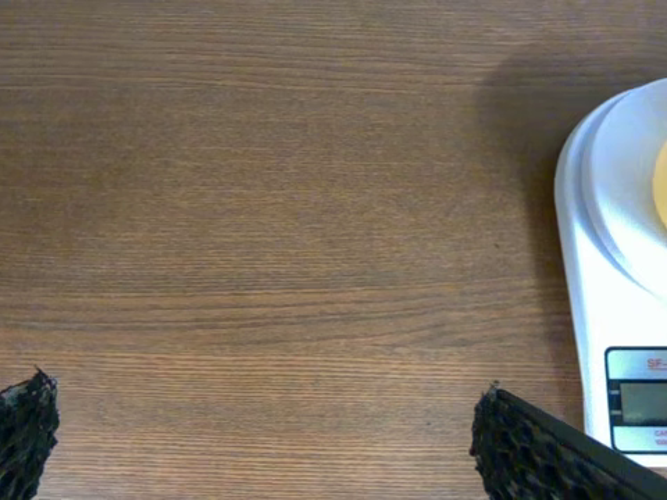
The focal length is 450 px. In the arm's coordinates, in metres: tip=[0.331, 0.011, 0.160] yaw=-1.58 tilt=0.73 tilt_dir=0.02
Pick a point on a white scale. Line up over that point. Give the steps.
White scale: at (641, 289)
Going straight down, the gripper lands at: (278, 389)
Gap right in the picture ~ 0.201 m
Gap up in the picture ~ 0.056 m
Picture right, in the arm's axes = (cos(yaw), sin(yaw)) = (cos(-1.58), sin(-1.58)) = (-0.009, -1.000)
Picture up, in the arm's axes = (-sin(yaw), cos(yaw)) = (1.000, -0.009)
Move = gap right * picture right + gap up * picture up = 0.201 * (-0.009, -1.000) + 0.056 * (1.000, -0.009) = (0.054, -0.202) m
Goal = tip + move = (0.331, 0.011) + (0.054, -0.202) = (0.385, -0.191) m
Length of the move = sqrt(0.054**2 + (-0.202)**2) = 0.209 m
Lined up to begin with (within 0.02 m)? 0.209 >= 0.02, so no
